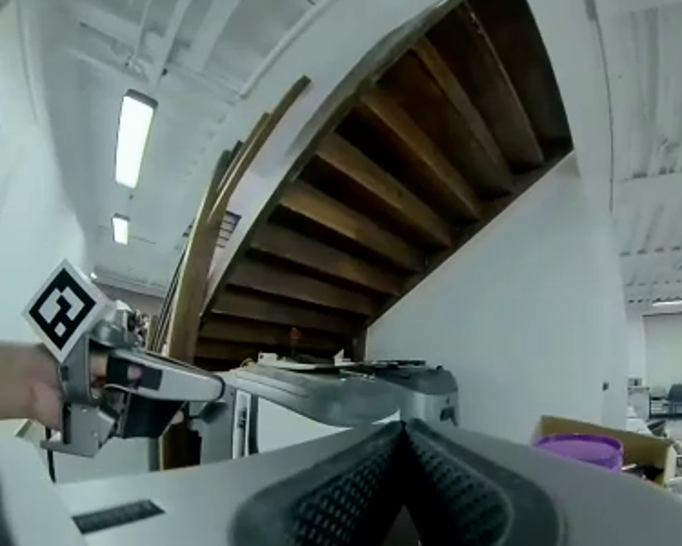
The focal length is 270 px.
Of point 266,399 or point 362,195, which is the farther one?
point 362,195

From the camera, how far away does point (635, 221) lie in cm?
171.8

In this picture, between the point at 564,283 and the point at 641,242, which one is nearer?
the point at 564,283

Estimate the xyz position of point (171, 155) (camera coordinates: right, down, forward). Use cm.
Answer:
(-146.6, -98.6, 220.5)

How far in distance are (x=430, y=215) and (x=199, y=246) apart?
1412mm

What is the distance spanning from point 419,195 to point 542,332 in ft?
3.552

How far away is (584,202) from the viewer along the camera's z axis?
1.262 metres

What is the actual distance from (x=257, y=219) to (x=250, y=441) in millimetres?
905

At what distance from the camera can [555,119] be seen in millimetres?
1165

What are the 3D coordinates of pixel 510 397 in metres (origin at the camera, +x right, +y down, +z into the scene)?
(0.947, 0.726, 1.290)

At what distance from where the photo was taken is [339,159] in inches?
46.07

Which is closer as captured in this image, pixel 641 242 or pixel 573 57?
pixel 573 57

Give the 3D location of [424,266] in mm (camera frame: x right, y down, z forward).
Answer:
(593, -50, 1910)

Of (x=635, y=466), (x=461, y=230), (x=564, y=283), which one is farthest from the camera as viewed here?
(x=461, y=230)

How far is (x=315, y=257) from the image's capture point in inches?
62.97

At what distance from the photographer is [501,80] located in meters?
0.994

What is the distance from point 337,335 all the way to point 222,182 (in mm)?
1387

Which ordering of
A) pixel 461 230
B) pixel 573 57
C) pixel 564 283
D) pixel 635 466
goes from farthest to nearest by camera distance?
pixel 461 230
pixel 564 283
pixel 573 57
pixel 635 466

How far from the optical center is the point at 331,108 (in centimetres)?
102.3

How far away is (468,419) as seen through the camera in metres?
1.419

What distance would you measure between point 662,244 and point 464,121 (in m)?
3.227

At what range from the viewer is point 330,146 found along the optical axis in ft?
3.736

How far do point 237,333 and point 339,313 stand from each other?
2.536 ft
